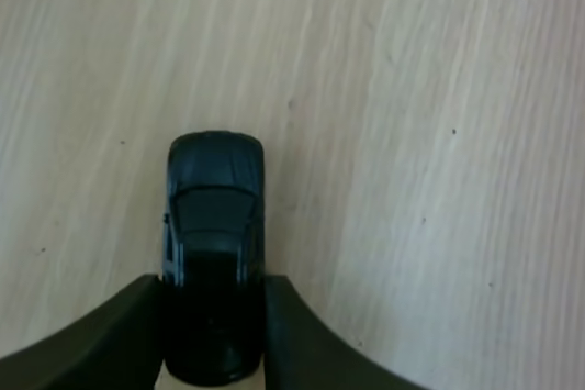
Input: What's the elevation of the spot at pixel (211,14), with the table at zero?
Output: 0.0 centimetres
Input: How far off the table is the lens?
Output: 13.0 centimetres
